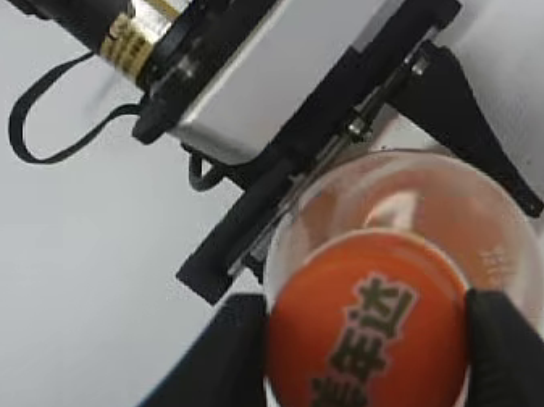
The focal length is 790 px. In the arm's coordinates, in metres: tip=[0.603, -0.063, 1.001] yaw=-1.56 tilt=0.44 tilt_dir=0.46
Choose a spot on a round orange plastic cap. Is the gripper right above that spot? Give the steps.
Round orange plastic cap: at (368, 346)
Where the gripper would land: (368, 359)
Offset right in the image: about 0.003 m
Offset up in the image: about 0.006 m
Image right, in the arm's axes = (cos(yaw), sin(yaw)) = (cos(-1.56), sin(-1.56)) = (0.011, -1.000)
Image up, in the arm's axes = (-sin(yaw), cos(yaw)) = (1.000, 0.011)
Move = offset right * image right + offset up * image up = 0.003 * (0.011, -1.000) + 0.006 * (1.000, 0.011) = (0.006, -0.003) m
New position = tip + move = (0.603, -0.063) + (0.006, -0.003) = (0.609, -0.066) m
Length of the move = sqrt(0.006^2 + (-0.003)^2) = 0.007 m
Lined up (within 0.02 m)? 0.007 < 0.02, so yes
